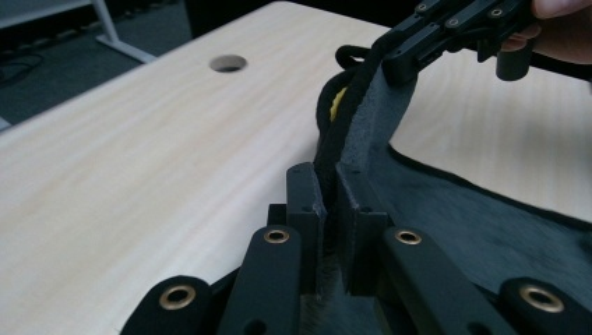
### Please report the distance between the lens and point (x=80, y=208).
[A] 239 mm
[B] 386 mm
[A] 239 mm

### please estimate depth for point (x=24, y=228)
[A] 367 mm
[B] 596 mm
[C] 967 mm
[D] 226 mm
[D] 226 mm

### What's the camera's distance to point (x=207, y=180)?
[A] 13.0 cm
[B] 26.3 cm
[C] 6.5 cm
[B] 26.3 cm

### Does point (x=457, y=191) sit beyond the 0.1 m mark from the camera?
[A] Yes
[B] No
[A] Yes

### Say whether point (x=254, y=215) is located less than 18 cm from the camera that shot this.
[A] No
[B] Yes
[A] No

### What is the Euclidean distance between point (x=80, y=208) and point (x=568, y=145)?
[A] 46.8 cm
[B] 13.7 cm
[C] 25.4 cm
[A] 46.8 cm

